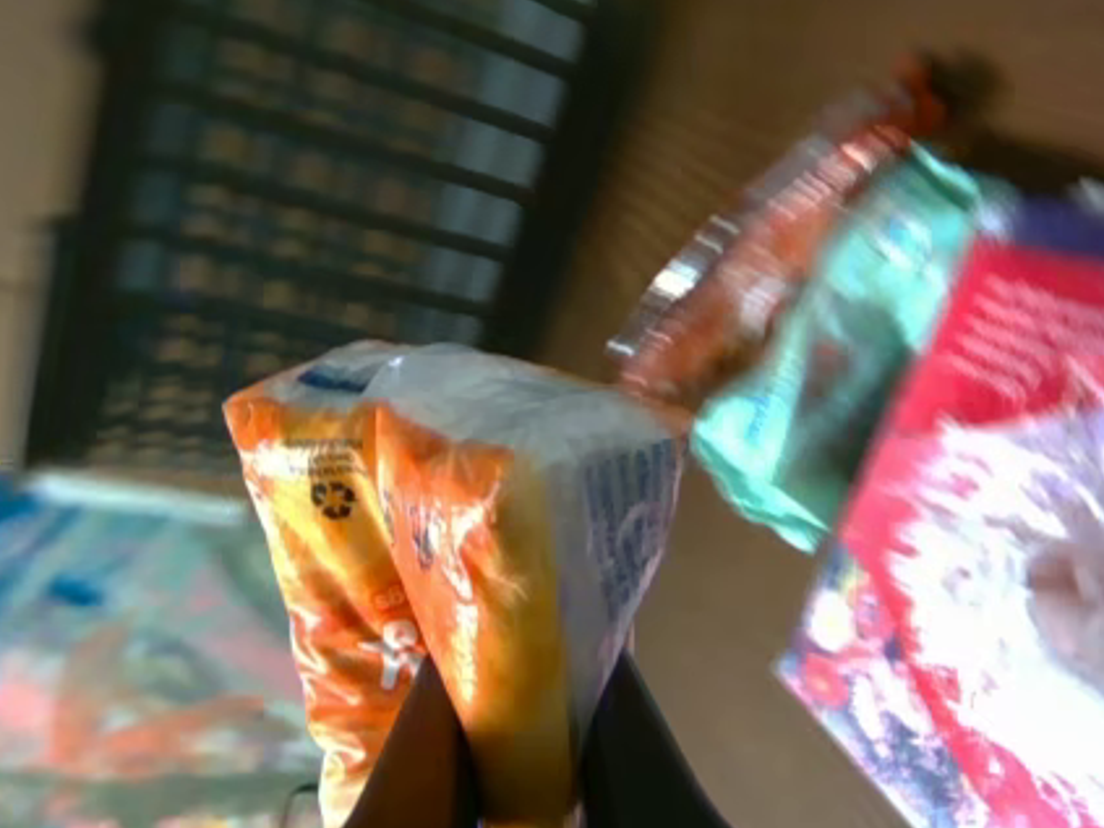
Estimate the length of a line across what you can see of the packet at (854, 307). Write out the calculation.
Physical size ≈ 11.7 cm
Endpoints: (742, 512), (936, 159)
Apparent size = √((936 − 742)² + (512 − 159)²) = 403 px
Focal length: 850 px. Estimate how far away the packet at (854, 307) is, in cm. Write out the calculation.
Depth = focal length × physical size ÷ apparent size = 850 × 11.7 ÷ 403 = 24.7 cm
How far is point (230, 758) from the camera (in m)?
1.166
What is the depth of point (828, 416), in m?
0.238
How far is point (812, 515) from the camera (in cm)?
23.4
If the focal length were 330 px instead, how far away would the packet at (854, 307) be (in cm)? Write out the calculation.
Depth = focal length × physical size ÷ apparent size = 330 × 11.7 ÷ 403 = 9.6 cm
